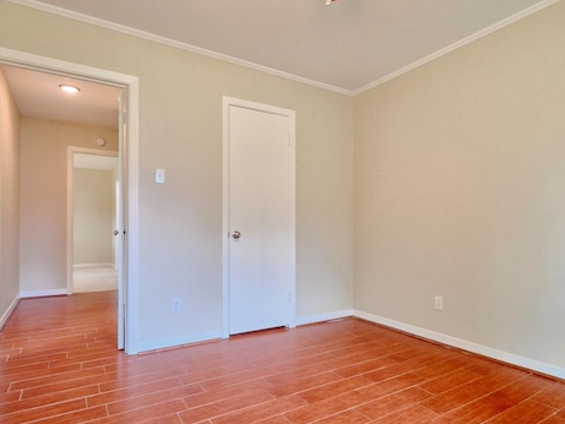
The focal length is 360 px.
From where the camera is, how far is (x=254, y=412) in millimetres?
1962

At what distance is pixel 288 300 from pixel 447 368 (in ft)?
5.21

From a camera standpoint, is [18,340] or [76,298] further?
[76,298]

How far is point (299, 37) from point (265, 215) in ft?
5.24

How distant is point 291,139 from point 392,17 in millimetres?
1448

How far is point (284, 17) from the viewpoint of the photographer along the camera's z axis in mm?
2639

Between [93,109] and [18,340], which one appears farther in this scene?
[93,109]

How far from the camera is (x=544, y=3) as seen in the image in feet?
7.74

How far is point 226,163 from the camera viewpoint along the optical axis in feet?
10.8

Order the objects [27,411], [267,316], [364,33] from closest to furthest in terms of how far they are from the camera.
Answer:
[27,411] → [364,33] → [267,316]

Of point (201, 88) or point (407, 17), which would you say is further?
point (201, 88)

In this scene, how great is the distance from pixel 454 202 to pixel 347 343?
4.99ft

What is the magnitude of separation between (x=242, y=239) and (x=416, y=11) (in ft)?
7.60

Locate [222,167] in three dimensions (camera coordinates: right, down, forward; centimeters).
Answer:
(-54, -40, 326)

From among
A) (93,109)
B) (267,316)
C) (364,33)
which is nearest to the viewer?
(364,33)

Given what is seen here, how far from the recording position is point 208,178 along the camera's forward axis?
3206mm

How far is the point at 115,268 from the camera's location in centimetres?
831

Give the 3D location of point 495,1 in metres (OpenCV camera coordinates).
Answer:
(1.46, -1.43, 2.38)

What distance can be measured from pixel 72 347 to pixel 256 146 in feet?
7.70

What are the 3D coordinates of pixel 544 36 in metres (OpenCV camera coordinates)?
(1.81, -1.21, 2.39)

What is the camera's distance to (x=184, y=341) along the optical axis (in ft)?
10.0

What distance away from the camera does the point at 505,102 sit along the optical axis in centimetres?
262

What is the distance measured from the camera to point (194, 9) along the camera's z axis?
2568mm
